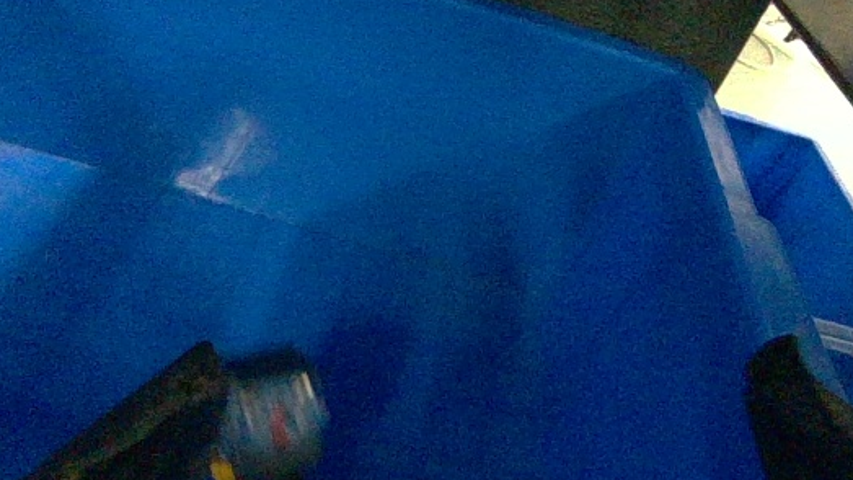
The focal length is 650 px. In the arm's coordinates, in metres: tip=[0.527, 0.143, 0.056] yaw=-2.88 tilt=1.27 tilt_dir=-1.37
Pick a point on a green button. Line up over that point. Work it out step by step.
Green button: at (268, 467)
Going straight down, the gripper lands: below the picture
Gap right in the picture ≈ -0.036 m
Gap up in the picture ≈ 0.038 m
Picture right, in the arm's axes = (cos(yaw), sin(yaw)) = (cos(-2.88), sin(-2.88)) = (-0.966, -0.259)
Picture up, in the arm's axes = (-sin(yaw), cos(yaw)) = (0.259, -0.966)
Move = gap right · picture right + gap up · picture up = -0.036 · (-0.966, -0.259) + 0.038 · (0.259, -0.966) = (0.045, -0.027) m
Goal = tip + move = (0.527, 0.143) + (0.045, -0.027) = (0.572, 0.116) m
Distance to move = √(0.045² + (-0.027)²) = 0.052 m
Lined up before moving (within 0.02 m)? 0.052 ≥ 0.02, so no
